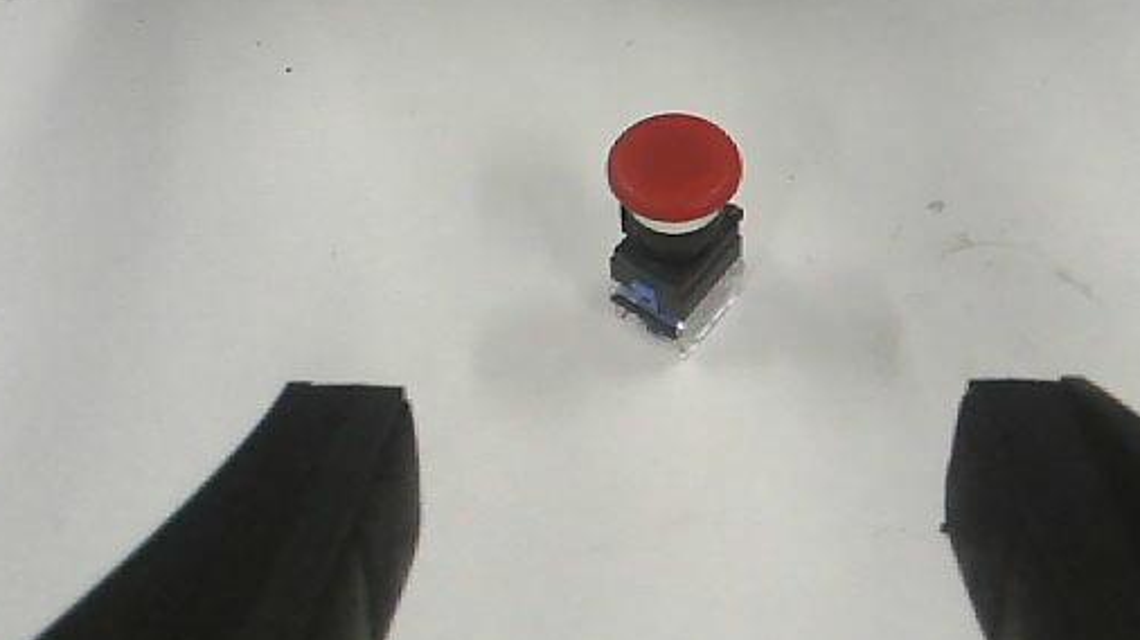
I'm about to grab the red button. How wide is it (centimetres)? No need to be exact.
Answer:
4 cm
